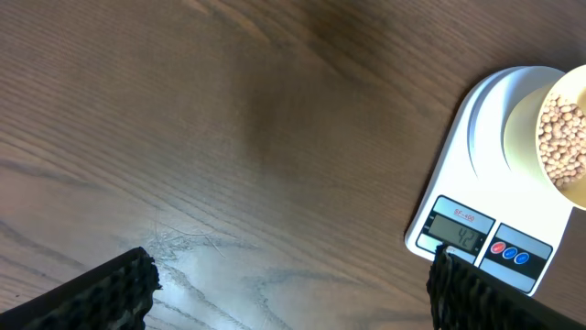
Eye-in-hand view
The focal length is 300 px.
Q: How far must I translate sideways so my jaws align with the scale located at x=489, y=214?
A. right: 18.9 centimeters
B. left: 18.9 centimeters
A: A
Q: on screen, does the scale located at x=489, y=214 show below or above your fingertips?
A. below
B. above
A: B
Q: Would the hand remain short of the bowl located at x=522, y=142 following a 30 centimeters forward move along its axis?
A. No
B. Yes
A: A
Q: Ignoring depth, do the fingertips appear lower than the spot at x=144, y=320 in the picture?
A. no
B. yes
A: A
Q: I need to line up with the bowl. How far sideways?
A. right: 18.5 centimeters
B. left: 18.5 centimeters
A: A
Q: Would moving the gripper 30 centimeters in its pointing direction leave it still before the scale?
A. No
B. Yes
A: A
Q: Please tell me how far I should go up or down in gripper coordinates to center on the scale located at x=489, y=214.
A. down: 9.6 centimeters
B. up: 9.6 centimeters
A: A
